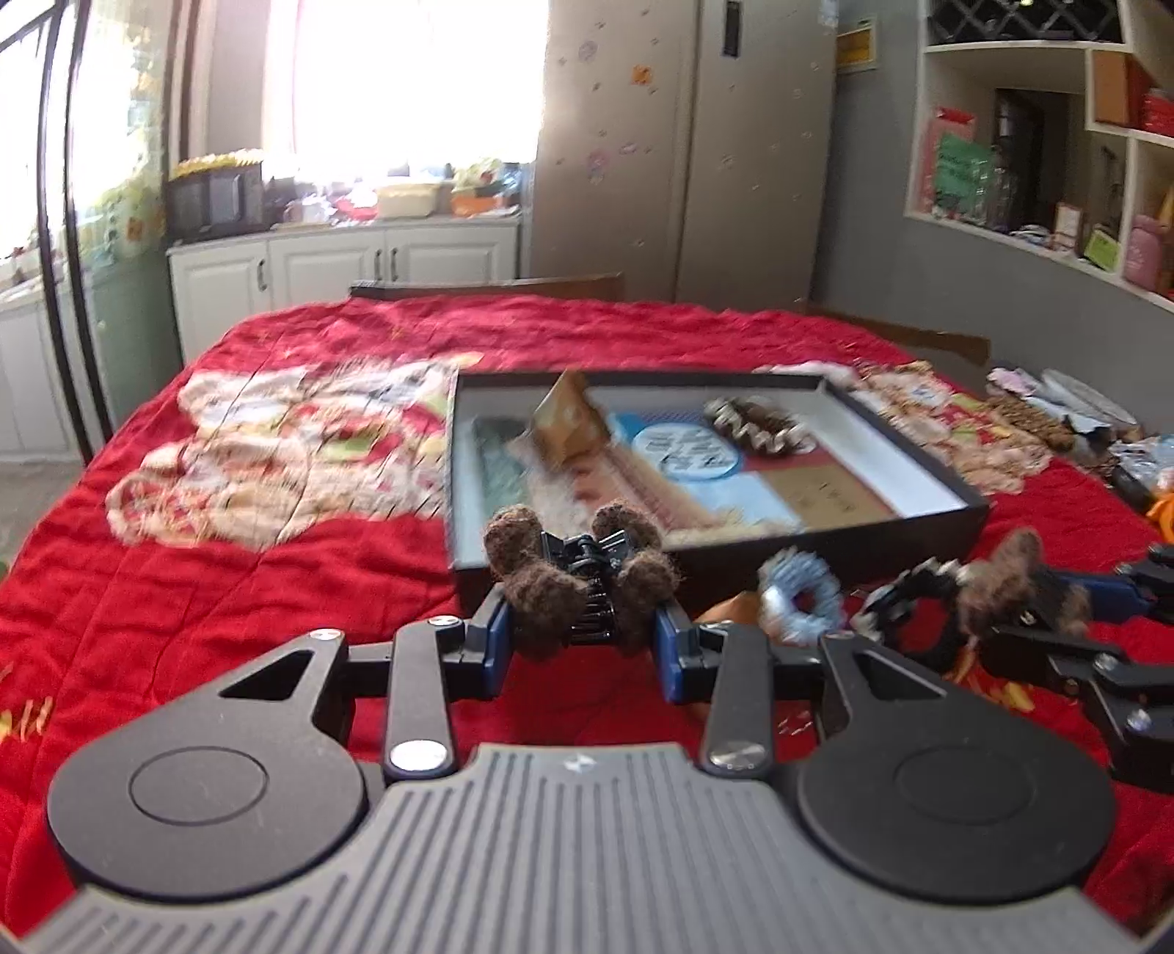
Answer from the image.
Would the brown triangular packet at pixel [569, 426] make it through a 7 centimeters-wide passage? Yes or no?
yes

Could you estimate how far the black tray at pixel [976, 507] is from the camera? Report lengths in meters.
about 0.267 meters

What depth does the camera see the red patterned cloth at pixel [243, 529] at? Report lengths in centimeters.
about 27.3 centimeters

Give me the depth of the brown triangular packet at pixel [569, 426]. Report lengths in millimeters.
about 339 millimeters

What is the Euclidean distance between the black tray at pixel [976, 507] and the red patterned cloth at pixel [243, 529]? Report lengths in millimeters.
about 436 millimeters

